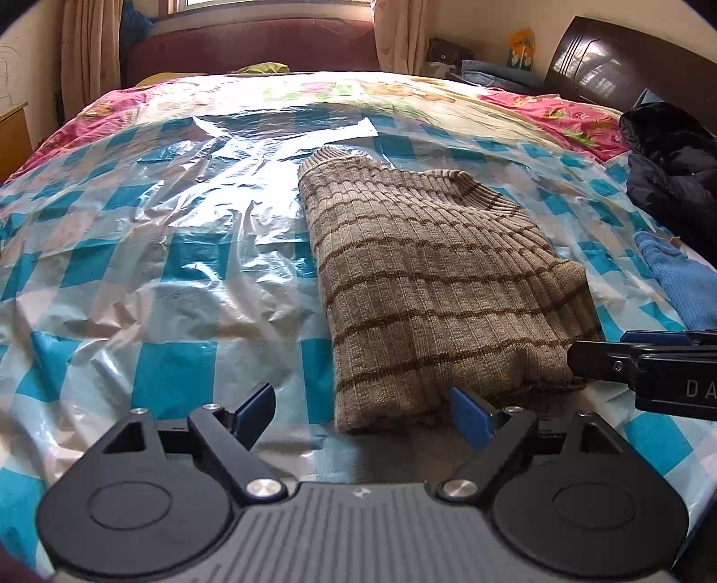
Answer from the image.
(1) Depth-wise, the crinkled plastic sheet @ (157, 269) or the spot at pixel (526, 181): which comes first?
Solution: the crinkled plastic sheet @ (157, 269)
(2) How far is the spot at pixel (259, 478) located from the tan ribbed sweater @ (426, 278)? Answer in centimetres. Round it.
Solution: ~15 centimetres
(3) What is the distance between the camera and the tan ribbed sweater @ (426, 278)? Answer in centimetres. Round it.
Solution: ~19 centimetres
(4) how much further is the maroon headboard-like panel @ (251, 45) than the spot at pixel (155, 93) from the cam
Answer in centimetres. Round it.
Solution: ~79 centimetres
